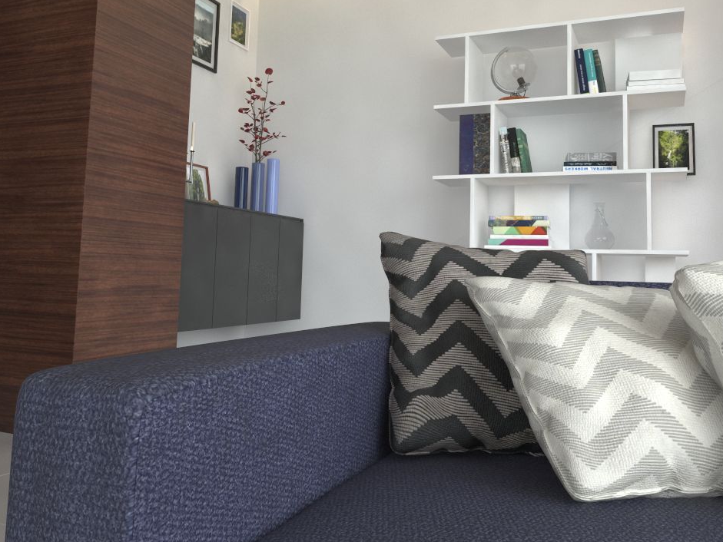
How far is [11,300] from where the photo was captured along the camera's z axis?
254 cm

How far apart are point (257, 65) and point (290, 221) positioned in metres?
1.08

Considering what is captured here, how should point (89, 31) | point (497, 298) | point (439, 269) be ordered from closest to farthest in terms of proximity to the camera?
point (497, 298) → point (439, 269) → point (89, 31)

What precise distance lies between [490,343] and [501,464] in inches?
7.6

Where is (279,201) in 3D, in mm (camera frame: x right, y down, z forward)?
(-495, -419, 4070)

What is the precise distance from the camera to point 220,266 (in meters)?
3.24

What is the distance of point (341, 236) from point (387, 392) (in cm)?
270

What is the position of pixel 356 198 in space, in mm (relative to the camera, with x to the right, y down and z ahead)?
(-31, -416, 3863)

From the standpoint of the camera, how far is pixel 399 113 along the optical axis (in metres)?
3.76

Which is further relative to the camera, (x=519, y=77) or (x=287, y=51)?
(x=287, y=51)

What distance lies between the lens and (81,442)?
67 centimetres

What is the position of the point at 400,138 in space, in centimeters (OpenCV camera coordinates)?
(22, -74, 376)

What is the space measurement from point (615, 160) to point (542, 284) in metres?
2.21

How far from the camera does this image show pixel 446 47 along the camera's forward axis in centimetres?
347

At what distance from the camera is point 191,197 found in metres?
3.58

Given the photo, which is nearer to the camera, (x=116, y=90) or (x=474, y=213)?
(x=116, y=90)

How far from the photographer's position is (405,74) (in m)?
3.75

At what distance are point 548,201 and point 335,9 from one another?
173 centimetres

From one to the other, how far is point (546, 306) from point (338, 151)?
2958 millimetres

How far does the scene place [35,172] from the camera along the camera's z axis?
8.23 ft

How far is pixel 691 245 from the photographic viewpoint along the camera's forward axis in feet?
10.4

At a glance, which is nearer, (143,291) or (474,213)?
(143,291)

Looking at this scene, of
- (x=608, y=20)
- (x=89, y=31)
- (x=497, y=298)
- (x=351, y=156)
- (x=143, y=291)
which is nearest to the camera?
(x=497, y=298)
